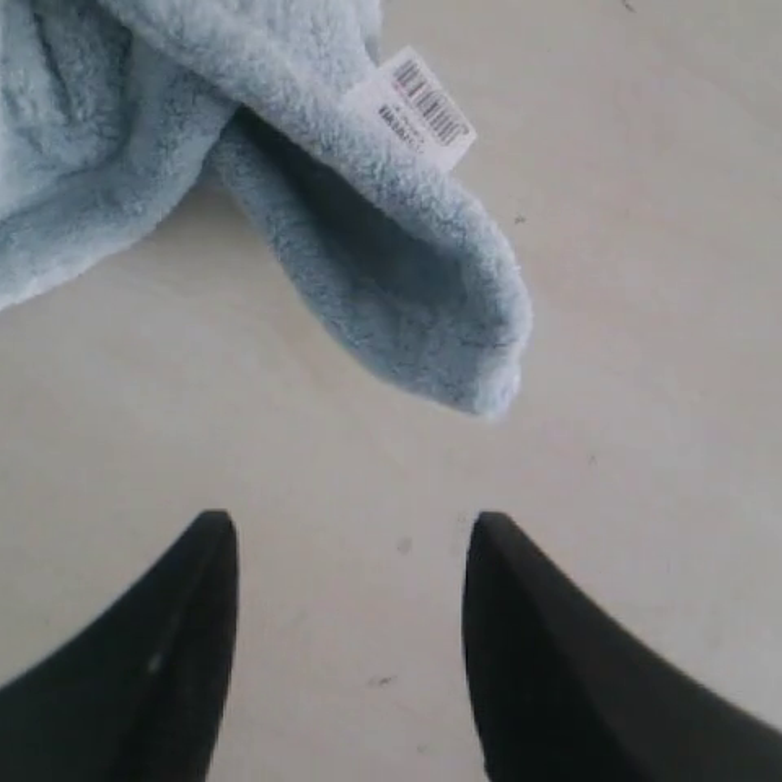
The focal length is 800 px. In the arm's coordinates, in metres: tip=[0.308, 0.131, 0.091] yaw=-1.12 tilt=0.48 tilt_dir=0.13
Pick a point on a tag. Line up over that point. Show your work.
Tag: pixel (406, 98)
Spot straight below the gripper: (296, 514)
Gap right in the picture ≈ 0.021 m
Gap up in the picture ≈ 0.102 m
Picture right, in the arm's axes = (cos(yaw), sin(yaw)) = (cos(-1.12), sin(-1.12)) = (0.436, -0.900)
Picture up, in the arm's axes = (-sin(yaw), cos(yaw)) = (0.900, 0.436)
Move = gap right * picture right + gap up * picture up = 0.021 * (0.436, -0.900) + 0.102 * (0.900, 0.436) = (0.101, 0.026) m
Goal = tip + move = (0.308, 0.131) + (0.101, 0.026) = (0.409, 0.157) m
Distance to move = sqrt(0.101^2 + 0.026^2) = 0.104 m
Lined up already (within 0.02 m)? 0.104 >= 0.02, so no
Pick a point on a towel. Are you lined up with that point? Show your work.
Towel: pixel (26, 134)
Spot straight below the gripper: (296, 514)
Gap right in the picture ≈ -0.068 m
Gap up in the picture ≈ 0.089 m
Picture right, in the arm's axes = (cos(yaw), sin(yaw)) = (cos(-1.12), sin(-1.12)) = (0.436, -0.900)
Picture up, in the arm's axes = (-sin(yaw), cos(yaw)) = (0.900, 0.436)
Move = gap right * picture right + gap up * picture up = -0.068 * (0.436, -0.900) + 0.089 * (0.900, 0.436) = (0.050, 0.100) m
Goal = tip + move = (0.308, 0.131) + (0.050, 0.100) = (0.358, 0.231) m
Distance to move = sqrt(0.050^2 + 0.100^2) = 0.112 m
Lined up (within 0.02 m)? 0.112 >= 0.02, so no
